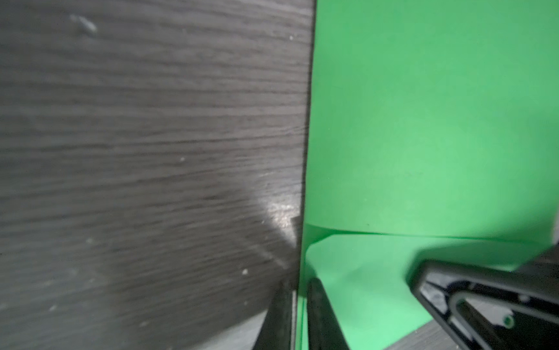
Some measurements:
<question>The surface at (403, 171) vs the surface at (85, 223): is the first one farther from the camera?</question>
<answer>yes</answer>
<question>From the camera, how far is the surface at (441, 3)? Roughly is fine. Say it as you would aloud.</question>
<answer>sixty-seven millimetres</answer>
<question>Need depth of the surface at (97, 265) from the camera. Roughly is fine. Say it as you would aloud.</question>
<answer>seventy millimetres</answer>
